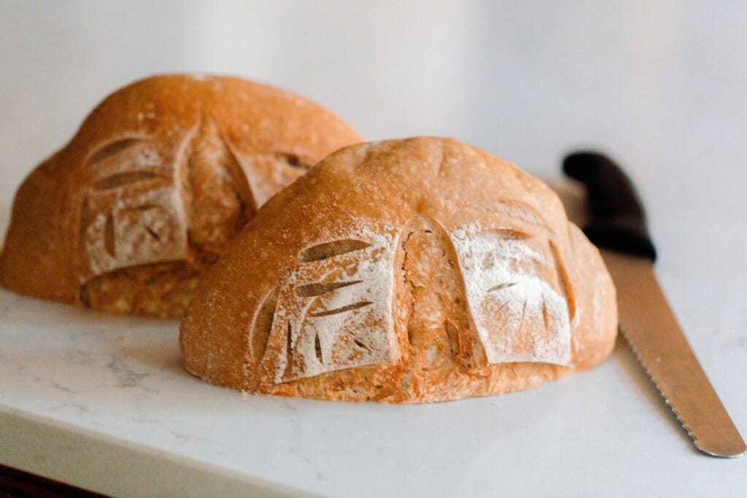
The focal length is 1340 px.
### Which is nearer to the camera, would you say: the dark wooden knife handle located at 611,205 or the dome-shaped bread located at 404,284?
Of the dark wooden knife handle located at 611,205 and the dome-shaped bread located at 404,284, the one in front from the camera's view is the dome-shaped bread.

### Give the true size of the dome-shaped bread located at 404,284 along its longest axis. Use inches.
The longest measurement of the dome-shaped bread located at 404,284 is around 7.4 in.

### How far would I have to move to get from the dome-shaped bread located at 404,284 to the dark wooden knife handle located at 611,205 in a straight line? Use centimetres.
From the dome-shaped bread located at 404,284 to the dark wooden knife handle located at 611,205 it is 31.7 cm.

